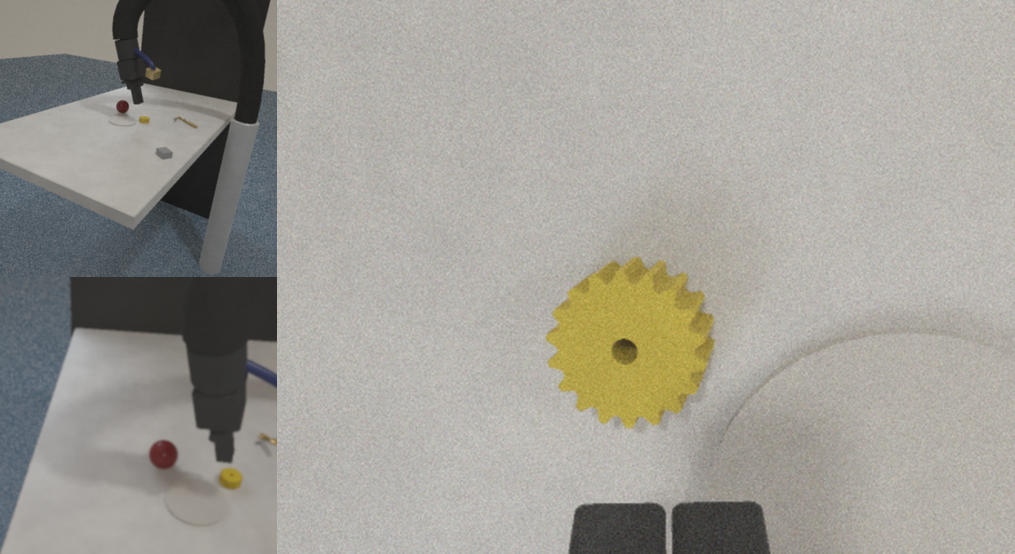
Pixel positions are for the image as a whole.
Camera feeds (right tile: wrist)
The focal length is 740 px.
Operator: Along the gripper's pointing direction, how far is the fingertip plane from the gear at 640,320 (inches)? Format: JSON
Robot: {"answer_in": 2.0}
